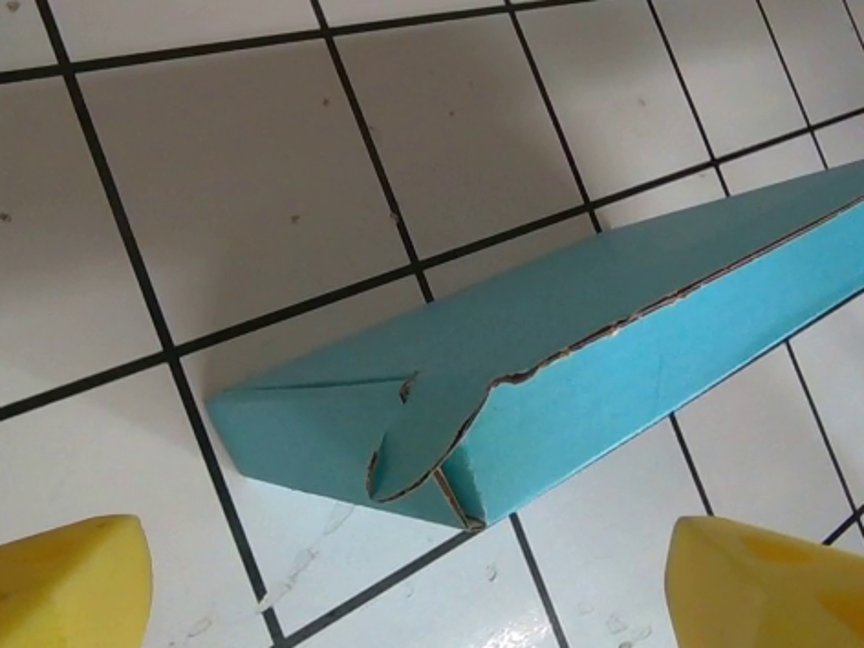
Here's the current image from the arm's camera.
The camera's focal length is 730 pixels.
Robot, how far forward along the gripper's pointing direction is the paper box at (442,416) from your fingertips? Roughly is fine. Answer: Approx. 0.03m.
